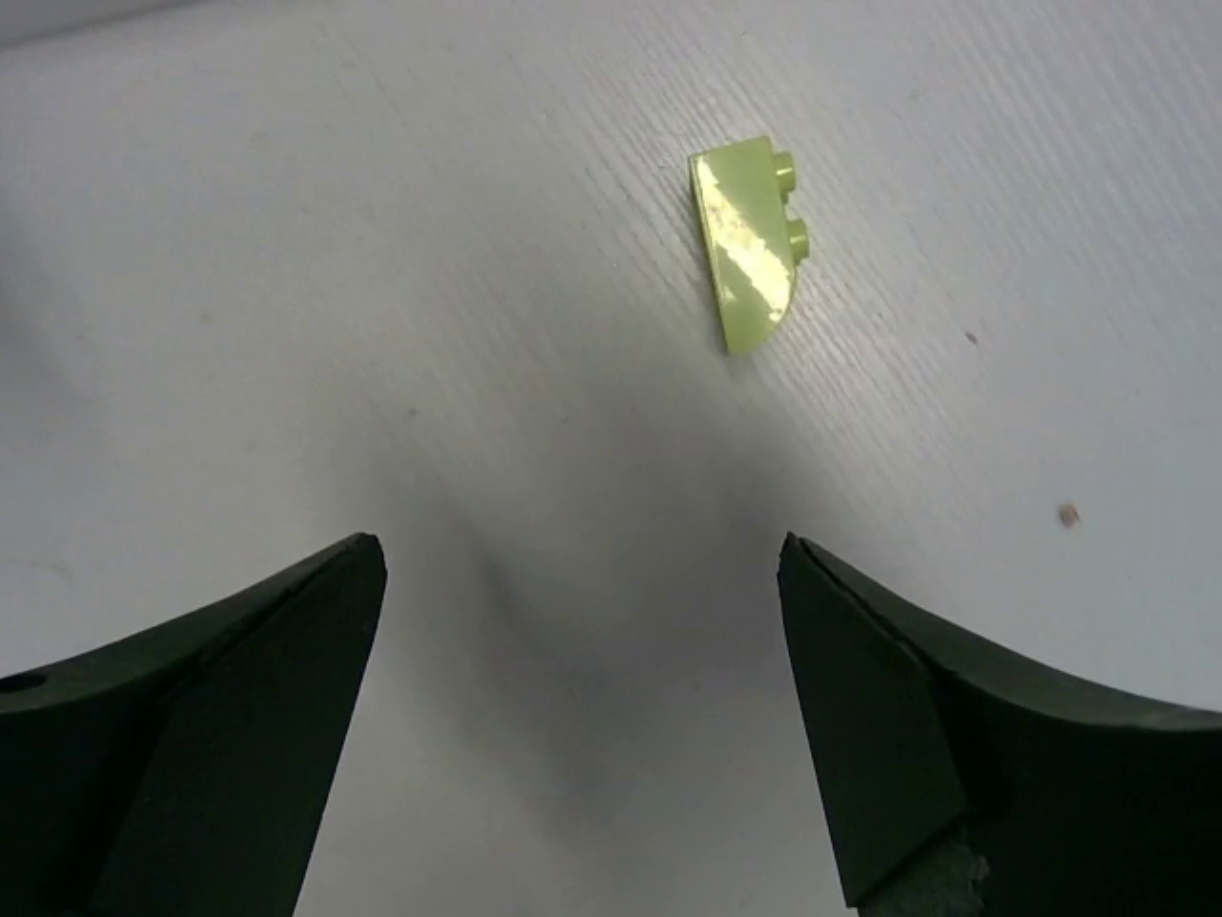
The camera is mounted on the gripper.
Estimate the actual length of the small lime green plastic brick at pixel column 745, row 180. 4.3 cm.
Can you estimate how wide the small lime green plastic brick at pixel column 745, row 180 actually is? 2.5 cm.
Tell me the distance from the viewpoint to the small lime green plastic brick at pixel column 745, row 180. 17.2 cm.
